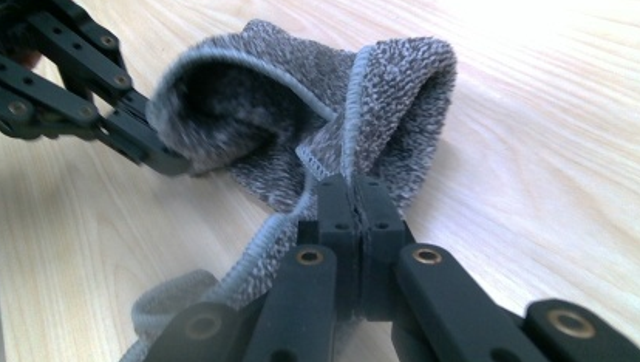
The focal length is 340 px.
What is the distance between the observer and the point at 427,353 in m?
0.060

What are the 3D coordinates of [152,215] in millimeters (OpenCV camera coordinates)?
(-99, 21, 197)

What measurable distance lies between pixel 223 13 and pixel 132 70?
9.3 centimetres

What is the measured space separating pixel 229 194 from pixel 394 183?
0.322ft

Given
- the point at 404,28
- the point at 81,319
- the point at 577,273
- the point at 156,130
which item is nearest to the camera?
the point at 577,273

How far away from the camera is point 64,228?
0.213m

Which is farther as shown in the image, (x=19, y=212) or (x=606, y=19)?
(x=19, y=212)

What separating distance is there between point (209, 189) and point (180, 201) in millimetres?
20

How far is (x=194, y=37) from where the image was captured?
28.5 cm

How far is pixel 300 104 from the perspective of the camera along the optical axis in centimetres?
16.4

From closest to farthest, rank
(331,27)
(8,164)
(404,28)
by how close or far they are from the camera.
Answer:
(404,28)
(331,27)
(8,164)

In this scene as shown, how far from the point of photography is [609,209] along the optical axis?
134 mm

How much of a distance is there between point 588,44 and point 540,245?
11.7cm

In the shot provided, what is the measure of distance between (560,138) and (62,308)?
269 mm

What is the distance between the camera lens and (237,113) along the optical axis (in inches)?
6.12

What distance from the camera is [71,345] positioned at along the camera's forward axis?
0.168 m

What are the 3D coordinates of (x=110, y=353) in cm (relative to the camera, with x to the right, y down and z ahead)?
(-10.2, 8.4, 16.1)

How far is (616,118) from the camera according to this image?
0.152m

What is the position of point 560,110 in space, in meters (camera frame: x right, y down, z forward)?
(0.116, -0.034, 0.161)

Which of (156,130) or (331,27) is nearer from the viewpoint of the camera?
(156,130)

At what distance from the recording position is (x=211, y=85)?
0.146m

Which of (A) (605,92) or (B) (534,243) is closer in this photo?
(B) (534,243)
